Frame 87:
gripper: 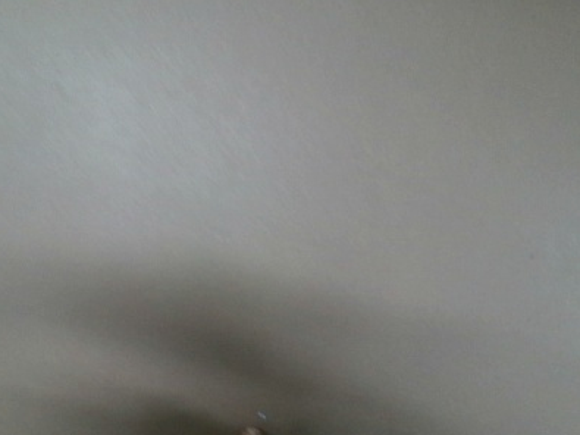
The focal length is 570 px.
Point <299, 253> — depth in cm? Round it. 28 centimetres.
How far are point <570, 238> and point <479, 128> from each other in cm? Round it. Close to 7 centimetres.
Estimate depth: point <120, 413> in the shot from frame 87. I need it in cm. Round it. Point <120, 413> in the shot from frame 87 sits about 27 centimetres away.
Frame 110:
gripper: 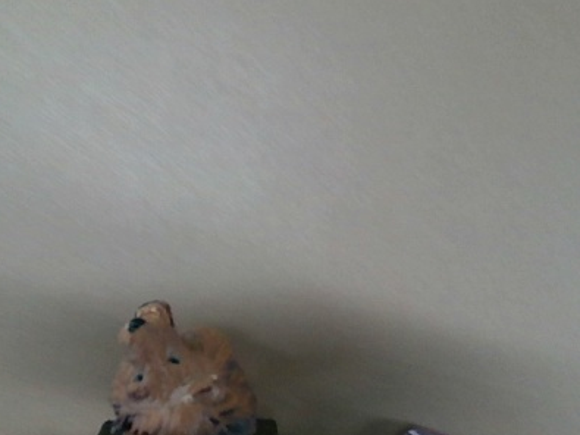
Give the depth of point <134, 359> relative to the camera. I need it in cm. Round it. Maybe 13 centimetres.
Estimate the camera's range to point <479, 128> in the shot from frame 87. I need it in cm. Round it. Estimated at 30 centimetres.
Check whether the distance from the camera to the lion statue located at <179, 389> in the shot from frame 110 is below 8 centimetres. no
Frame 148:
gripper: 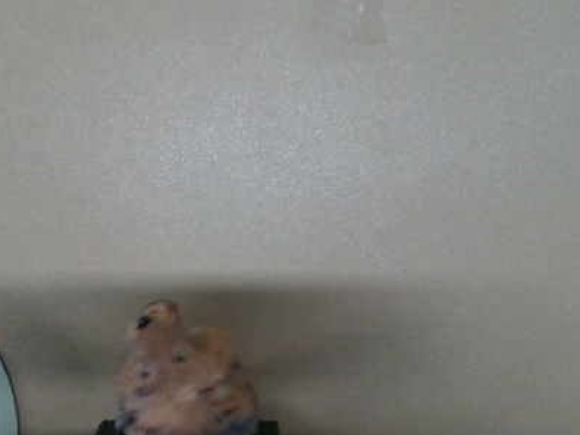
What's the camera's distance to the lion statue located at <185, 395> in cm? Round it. 12 centimetres.
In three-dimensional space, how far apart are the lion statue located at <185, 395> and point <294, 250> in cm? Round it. I get 8 centimetres.
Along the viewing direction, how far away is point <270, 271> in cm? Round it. 19 centimetres.
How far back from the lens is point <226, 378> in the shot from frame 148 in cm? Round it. Around 13 centimetres.
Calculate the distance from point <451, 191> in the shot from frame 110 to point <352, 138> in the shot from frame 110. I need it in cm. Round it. Somewhere around 4 centimetres.
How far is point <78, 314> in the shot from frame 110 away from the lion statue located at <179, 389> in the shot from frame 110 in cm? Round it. I get 8 centimetres.
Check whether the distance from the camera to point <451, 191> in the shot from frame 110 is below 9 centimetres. no
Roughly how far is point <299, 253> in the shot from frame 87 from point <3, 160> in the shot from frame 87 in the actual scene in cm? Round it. About 15 centimetres, straight-line.
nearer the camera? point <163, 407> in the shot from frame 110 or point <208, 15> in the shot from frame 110 point <163, 407> in the shot from frame 110
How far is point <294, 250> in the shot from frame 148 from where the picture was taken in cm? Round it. Roughly 19 centimetres.
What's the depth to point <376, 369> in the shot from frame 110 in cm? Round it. Looks like 19 centimetres.
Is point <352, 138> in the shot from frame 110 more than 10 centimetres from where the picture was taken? yes
